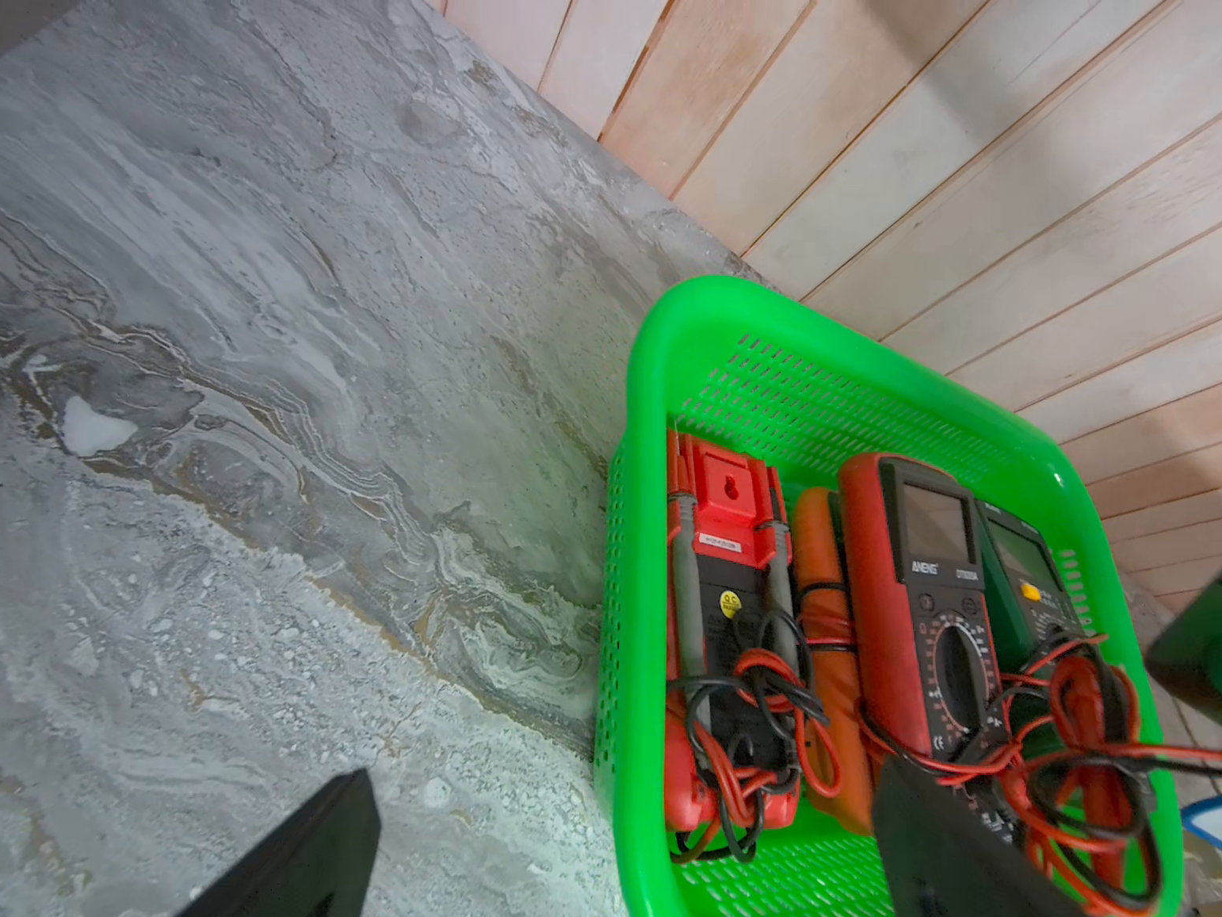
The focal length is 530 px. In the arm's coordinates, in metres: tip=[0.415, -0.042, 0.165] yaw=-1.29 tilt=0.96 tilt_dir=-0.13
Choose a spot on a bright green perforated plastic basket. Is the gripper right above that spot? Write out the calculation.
Bright green perforated plastic basket: pixel (746, 371)
Where the gripper would land: (442, 746)
Gap right in the picture ≈ 0.116 m
Gap up in the picture ≈ 0.162 m
Picture right, in the arm's axes = (cos(yaw), sin(yaw)) = (cos(-1.29), sin(-1.29)) = (0.277, -0.961)
Picture up, in the arm's axes = (-sin(yaw), cos(yaw)) = (0.961, 0.277)
Move = gap right × picture right + gap up × picture up = 0.116 × (0.277, -0.961) + 0.162 × (0.961, 0.277) = (0.188, -0.067) m
Target = tip + move = (0.415, -0.042) + (0.188, -0.067) = (0.603, -0.109) m
Length of the move = √(0.188² + (-0.067)²) = 0.200 m
Lined up (within 0.02 m)? 0.200 ≥ 0.02, so no
